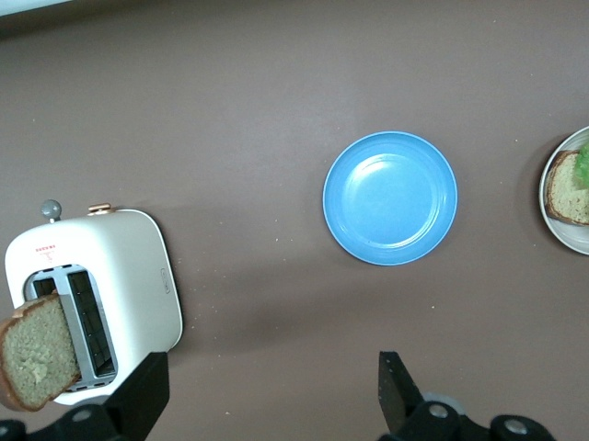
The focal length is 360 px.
**Set the gripper width for the blue plate: how wide is it? Measure in cm. Digits only.**
19.8

**Next, the distance between the blue plate located at (389, 192) and the toaster located at (103, 259). Measure in cm. Digits only.**
39.5

